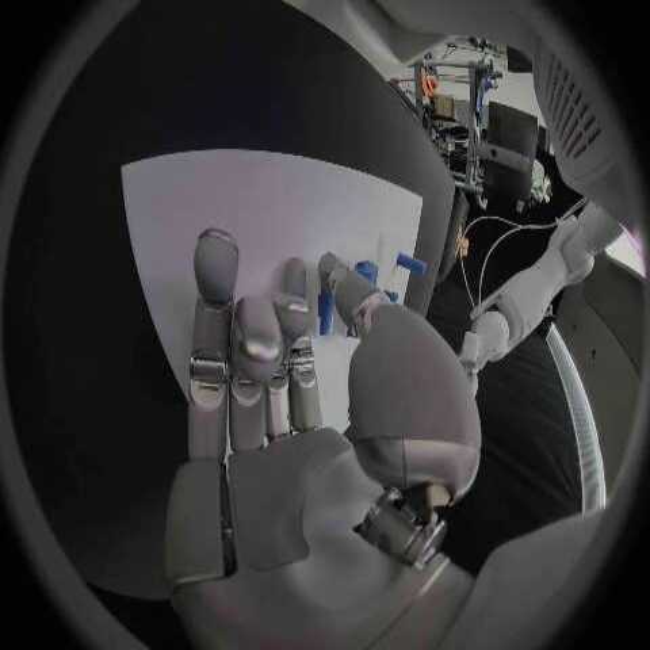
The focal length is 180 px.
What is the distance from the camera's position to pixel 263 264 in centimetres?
11.5

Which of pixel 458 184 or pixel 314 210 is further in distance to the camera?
pixel 458 184

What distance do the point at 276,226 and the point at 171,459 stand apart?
17.2 centimetres

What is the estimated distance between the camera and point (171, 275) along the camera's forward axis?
0.249 feet

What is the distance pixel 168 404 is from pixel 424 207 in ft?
1.446

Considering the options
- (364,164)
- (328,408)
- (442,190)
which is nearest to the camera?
(364,164)

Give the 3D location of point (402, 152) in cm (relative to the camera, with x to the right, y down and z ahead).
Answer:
(11.1, -18.4, 18.7)

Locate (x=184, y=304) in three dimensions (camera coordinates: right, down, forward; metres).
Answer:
(-0.076, -0.009, 0.086)

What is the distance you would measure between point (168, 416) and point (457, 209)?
5.920 feet

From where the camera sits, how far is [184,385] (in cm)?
9.8

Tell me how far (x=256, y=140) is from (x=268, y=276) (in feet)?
0.235

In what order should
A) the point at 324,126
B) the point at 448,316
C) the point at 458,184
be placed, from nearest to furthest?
the point at 324,126, the point at 458,184, the point at 448,316

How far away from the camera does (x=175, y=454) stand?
0.107 meters

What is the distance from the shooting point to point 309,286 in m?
0.150

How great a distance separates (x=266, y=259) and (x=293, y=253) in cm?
2.2

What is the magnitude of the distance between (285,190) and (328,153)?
0.048 metres

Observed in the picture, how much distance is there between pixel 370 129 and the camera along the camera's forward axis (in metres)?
0.136

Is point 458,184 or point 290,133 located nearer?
point 290,133

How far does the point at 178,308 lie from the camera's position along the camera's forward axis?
83 millimetres

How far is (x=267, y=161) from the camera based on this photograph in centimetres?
9.1

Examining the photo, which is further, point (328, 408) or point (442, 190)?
point (442, 190)

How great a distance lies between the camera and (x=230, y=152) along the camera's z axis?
0.247 feet

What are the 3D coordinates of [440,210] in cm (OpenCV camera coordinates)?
(33.8, -25.4, 40.4)
